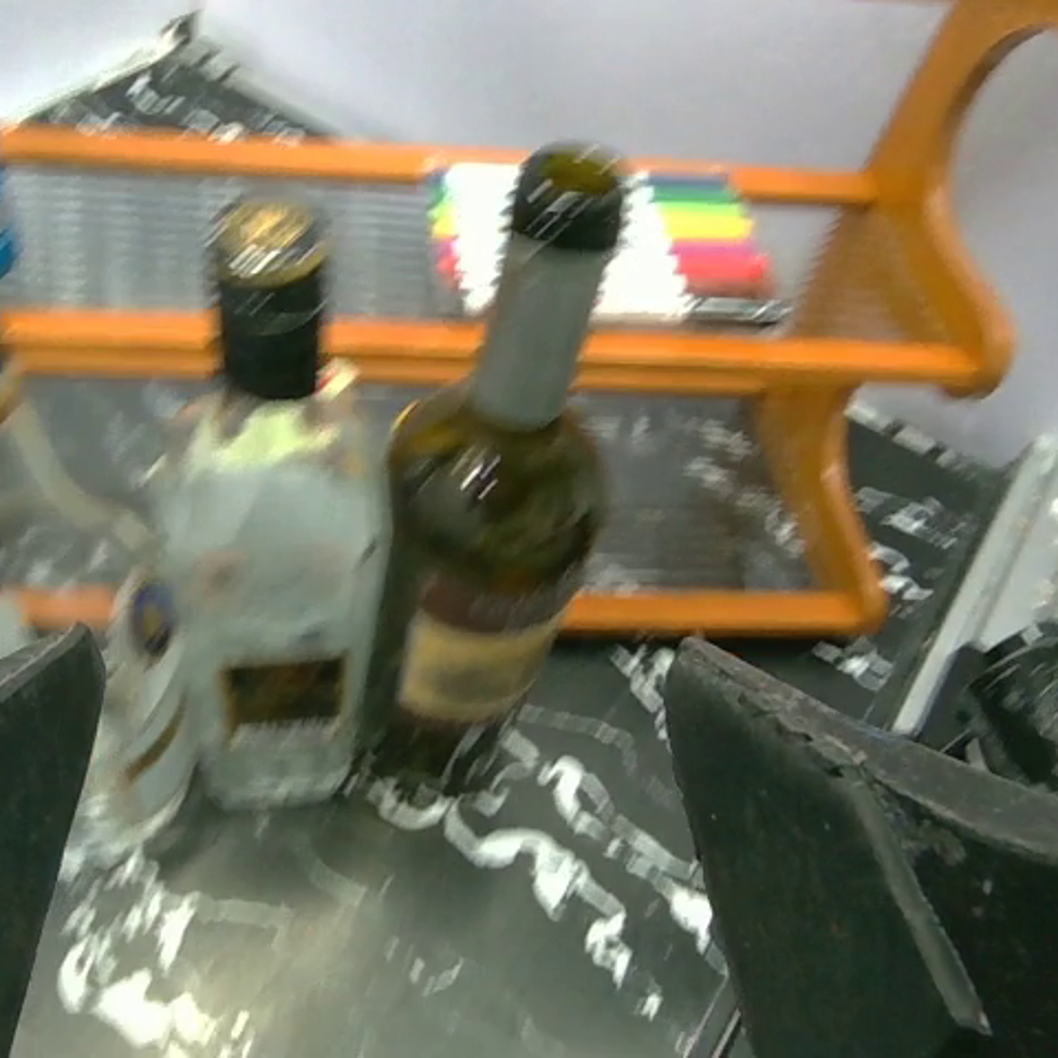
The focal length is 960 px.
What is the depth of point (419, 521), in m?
0.29
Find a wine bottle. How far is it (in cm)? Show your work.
Location: (494, 468)
Opposite edges: (386, 459), (599, 475)
Size in the image = √((599 - 386)² + (475 - 459)²) = 214 px
Actual size ≈ 6.6 cm
Depth = focal length · actual size / size in the image = 960 · 6.6 / 214 = 29.6 cm
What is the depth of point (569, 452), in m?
0.29
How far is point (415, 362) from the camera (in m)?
0.38
